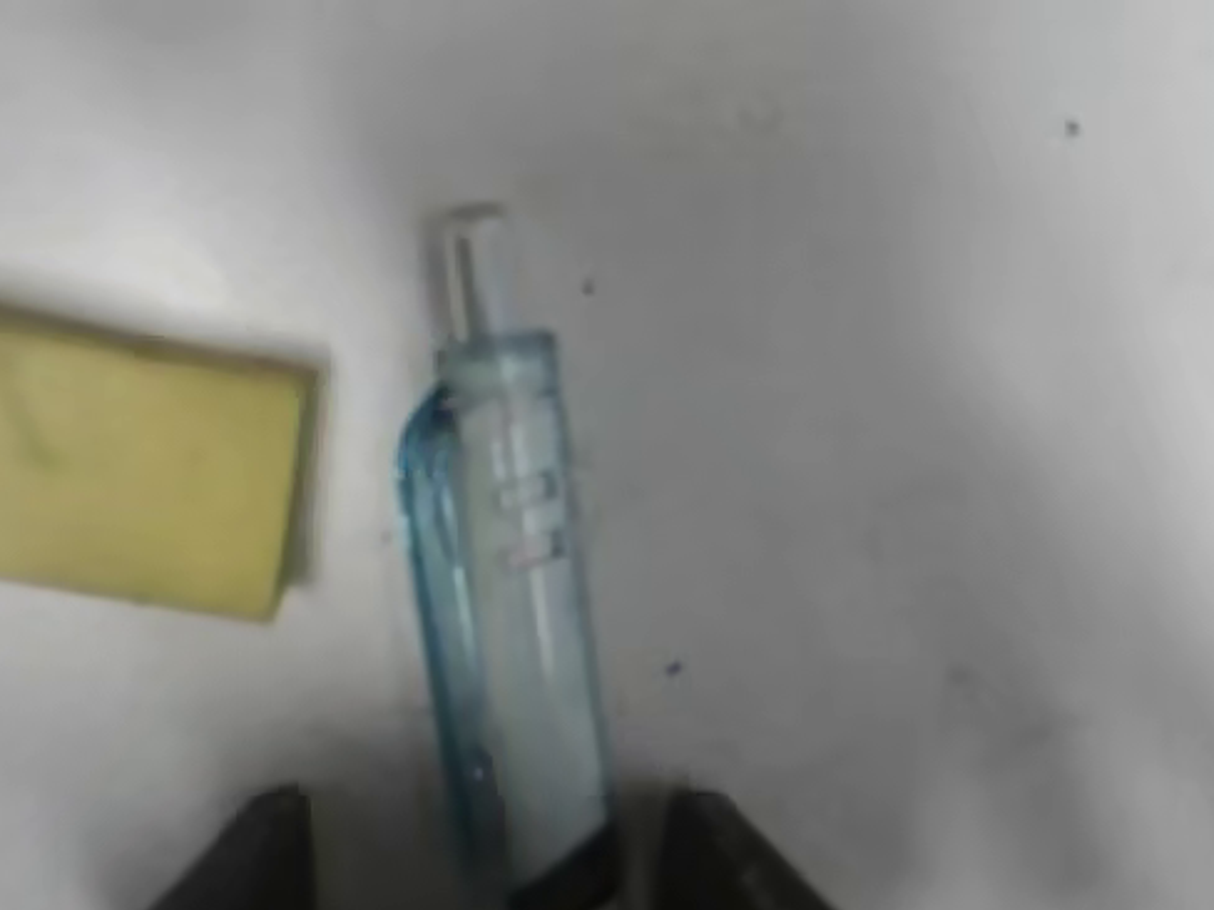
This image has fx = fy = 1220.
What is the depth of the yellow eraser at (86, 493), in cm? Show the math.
True size ≈ 2.2 cm
Endpoints: (70, 587), (113, 337)
Size in the image = √((113 − 70)² + (587 − 337)²) = 254 px
Distance = focal length × true size / size in the image = 1220 × 2.2 / 254 = 10.6 cm
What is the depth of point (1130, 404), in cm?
11.4
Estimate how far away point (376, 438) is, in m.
0.11
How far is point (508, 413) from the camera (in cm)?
10.9
